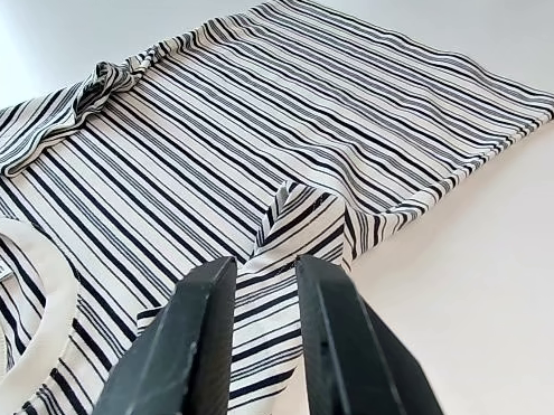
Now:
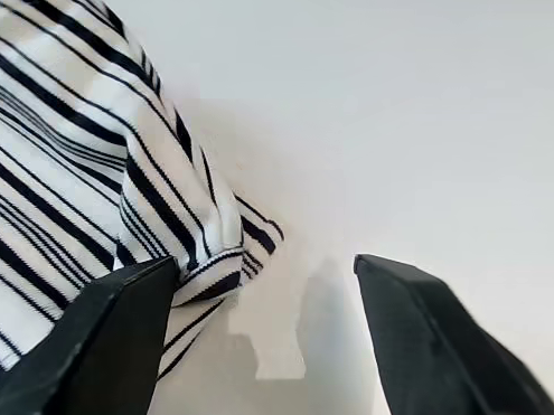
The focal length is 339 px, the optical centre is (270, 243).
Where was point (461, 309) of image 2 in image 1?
on the gripper
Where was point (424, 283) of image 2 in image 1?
on the gripper
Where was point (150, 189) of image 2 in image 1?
moved
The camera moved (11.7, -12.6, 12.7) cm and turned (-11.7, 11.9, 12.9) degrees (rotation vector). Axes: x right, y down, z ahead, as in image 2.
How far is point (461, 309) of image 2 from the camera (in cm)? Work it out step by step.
In image 1: it moves with the camera, so can't triangulate
Depth: about 6.4 cm
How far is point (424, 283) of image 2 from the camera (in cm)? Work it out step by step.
In image 1: it moves with the camera, so can't triangulate
Depth: about 7.1 cm
